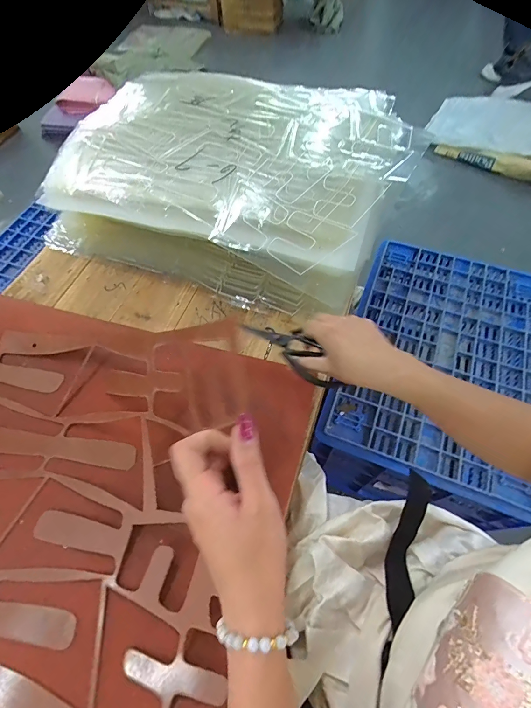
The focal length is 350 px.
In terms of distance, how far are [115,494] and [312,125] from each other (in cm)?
64.6

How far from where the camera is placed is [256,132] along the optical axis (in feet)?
1.950

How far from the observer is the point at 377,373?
0.373 metres

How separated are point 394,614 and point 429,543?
0.331 ft

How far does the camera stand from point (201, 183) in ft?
1.804

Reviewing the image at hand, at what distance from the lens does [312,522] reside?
468 mm

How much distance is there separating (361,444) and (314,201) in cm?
49.3

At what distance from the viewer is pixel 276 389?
49.7 cm

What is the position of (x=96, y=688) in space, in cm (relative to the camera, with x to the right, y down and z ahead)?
(-17.0, 33.7, 34.9)

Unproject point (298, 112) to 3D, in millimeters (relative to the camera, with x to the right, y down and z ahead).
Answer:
(59, -433, 620)

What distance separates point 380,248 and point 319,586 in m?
0.831

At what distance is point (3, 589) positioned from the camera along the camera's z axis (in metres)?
0.389

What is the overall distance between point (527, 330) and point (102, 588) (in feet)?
3.293

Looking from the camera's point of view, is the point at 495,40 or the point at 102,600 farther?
the point at 495,40

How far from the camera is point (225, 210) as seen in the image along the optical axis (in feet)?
1.729

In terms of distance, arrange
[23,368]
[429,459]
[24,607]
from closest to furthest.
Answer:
[24,607] < [23,368] < [429,459]

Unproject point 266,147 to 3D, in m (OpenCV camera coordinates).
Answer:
(0.002, -0.344, 0.575)

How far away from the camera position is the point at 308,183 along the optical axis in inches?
21.24

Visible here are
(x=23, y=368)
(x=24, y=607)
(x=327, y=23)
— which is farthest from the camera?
(x=327, y=23)

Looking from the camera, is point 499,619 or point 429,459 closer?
point 499,619

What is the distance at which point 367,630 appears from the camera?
0.397 m

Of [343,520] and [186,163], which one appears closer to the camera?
[343,520]

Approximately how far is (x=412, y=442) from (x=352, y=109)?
653mm
